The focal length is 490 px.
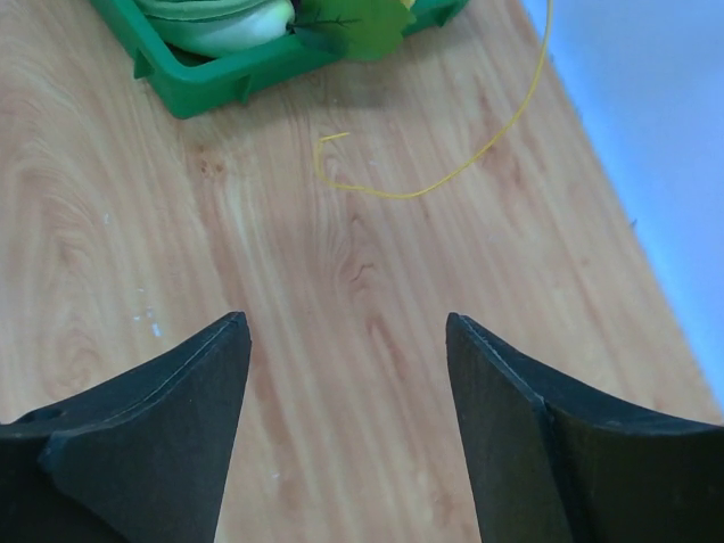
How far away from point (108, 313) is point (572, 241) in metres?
0.415

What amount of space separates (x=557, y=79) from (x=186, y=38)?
0.436 m

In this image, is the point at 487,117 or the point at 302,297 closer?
the point at 302,297

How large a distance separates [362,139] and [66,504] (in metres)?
0.389

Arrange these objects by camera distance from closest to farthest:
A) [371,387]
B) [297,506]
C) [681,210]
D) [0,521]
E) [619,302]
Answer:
[0,521]
[297,506]
[371,387]
[619,302]
[681,210]

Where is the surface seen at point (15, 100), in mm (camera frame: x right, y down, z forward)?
(-224, -110, 307)

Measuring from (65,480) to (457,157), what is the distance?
0.442 meters

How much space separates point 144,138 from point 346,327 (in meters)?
0.194

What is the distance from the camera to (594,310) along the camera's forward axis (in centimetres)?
46.8

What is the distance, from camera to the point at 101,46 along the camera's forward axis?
1.132 feet

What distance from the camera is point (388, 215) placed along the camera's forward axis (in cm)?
40.2

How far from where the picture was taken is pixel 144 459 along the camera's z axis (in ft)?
0.247

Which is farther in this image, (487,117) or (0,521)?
(487,117)

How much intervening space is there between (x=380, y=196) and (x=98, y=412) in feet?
1.135

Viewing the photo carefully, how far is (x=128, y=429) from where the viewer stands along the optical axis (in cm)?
7.0

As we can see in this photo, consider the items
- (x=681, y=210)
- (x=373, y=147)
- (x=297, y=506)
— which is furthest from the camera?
(x=681, y=210)

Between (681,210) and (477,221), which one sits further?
(681,210)

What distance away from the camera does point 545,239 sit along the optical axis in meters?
0.472

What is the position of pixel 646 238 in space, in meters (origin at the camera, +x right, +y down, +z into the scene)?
(0.319, -0.037, 0.552)

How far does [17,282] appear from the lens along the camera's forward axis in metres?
0.273

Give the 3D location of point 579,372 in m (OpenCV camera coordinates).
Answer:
(0.192, 0.089, 0.433)

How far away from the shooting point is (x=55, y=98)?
318mm

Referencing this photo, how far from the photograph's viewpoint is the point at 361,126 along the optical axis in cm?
42.3
